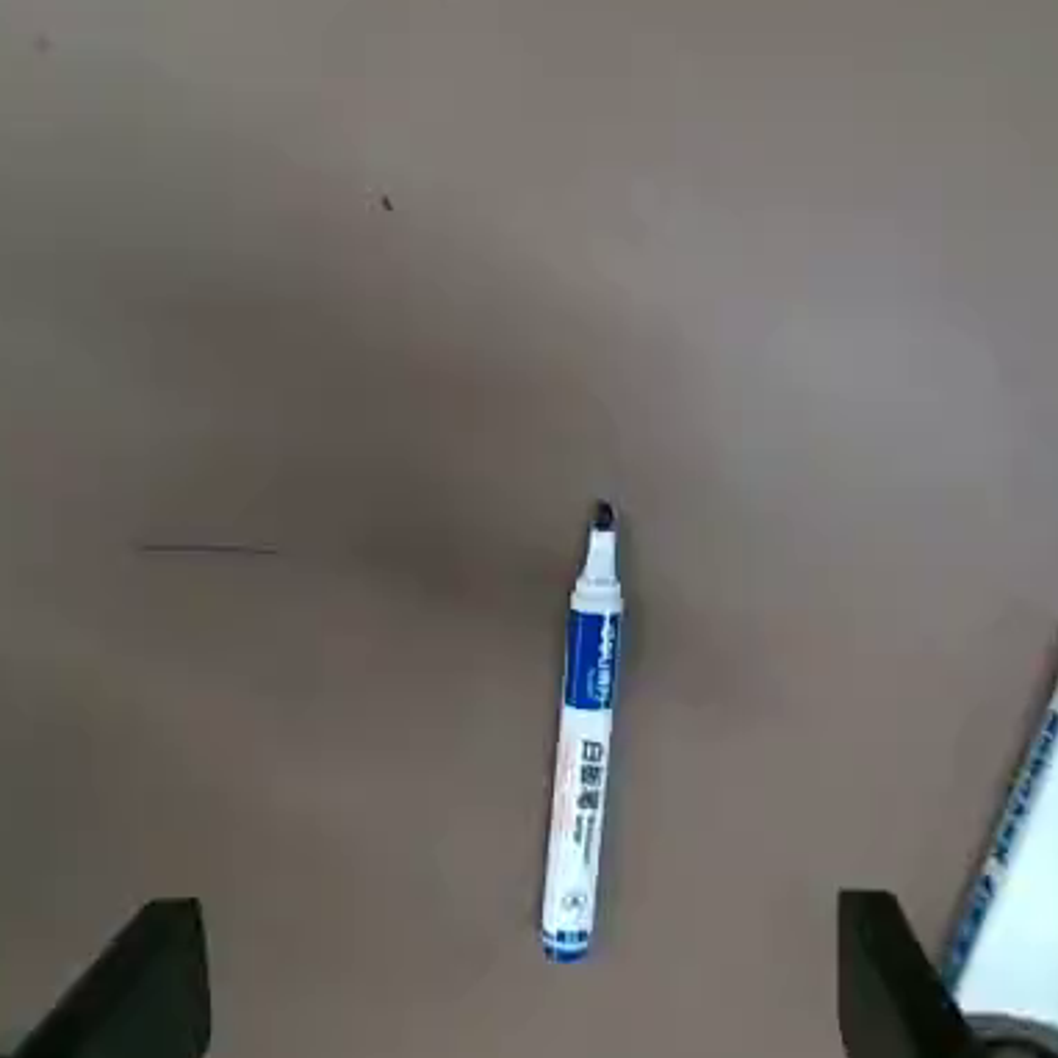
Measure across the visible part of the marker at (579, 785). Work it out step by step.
Real size ≈ 13.9 cm
Edge pixels: (564, 963), (604, 502)
Size in pixels = √((604 - 564)² + (963 - 502)²) = 463 px
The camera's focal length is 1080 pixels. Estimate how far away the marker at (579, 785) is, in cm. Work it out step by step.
Distance = focal length · real size / size in pixels = 1080 · 13.9 / 463 = 32.4 cm
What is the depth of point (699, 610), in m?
0.31
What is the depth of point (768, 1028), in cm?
33.2
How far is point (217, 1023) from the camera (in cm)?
33.8
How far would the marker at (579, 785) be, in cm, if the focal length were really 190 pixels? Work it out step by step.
Distance = focal length · real size / size in pixels = 190 · 13.9 / 463 = 5.7 cm
